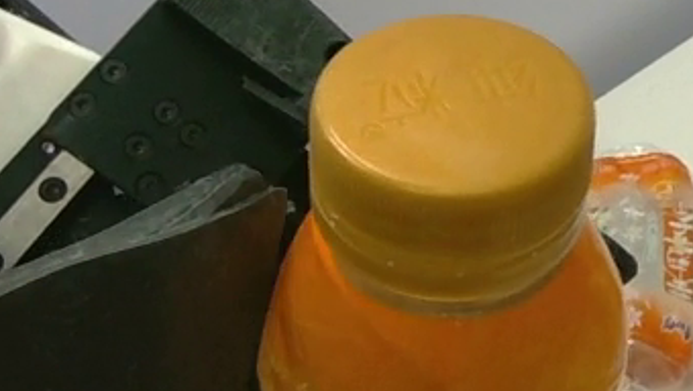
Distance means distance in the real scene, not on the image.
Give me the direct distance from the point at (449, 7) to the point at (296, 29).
About 536 millimeters apart.
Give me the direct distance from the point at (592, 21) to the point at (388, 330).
About 674 millimeters apart.
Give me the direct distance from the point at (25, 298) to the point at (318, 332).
About 44 millimeters apart.
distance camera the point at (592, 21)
The depth is 740 millimeters.
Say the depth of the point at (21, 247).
Around 206 millimeters.
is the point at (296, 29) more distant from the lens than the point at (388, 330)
Yes
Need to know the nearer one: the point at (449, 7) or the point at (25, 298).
The point at (25, 298) is closer to the camera.
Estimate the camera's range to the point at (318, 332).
Close to 128 millimeters.
